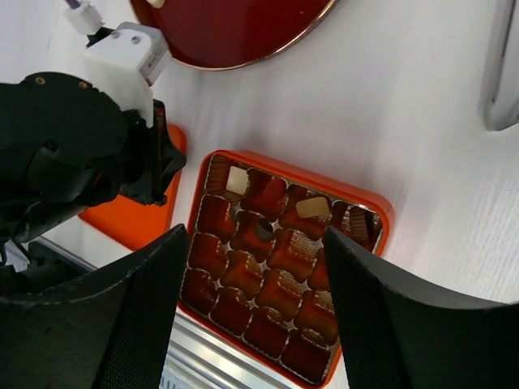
How much left-right adjustment before the fingers are lined up with the red plate at (212, 34)? Measure in inches. Roughly is fine.
Answer:
Left by 2 inches.
whats the distance gripper tips -> the orange box at (220, 226)
Measure in inches. Roughly is fine.
Answer:
8 inches.
The red plate at (212, 34) — how far ahead of the fingertips along the approach axis? Measure in inches. Roughly is fine.
Answer:
11 inches.
